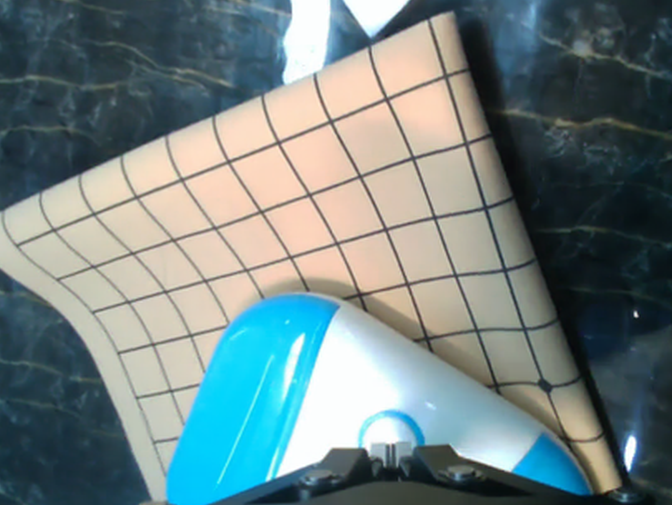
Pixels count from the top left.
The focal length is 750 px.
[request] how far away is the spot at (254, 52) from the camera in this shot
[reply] 30.6 centimeters from the camera.
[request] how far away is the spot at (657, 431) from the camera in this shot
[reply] 26.9 centimeters from the camera.
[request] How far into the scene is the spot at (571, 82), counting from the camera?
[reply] About 25.3 centimeters.
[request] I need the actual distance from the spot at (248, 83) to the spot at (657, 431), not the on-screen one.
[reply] roughly 20.9 centimeters
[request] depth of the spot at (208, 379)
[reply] The camera is 32.3 centimeters from the spot at (208, 379).
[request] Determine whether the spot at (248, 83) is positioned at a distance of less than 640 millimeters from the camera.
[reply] Yep.
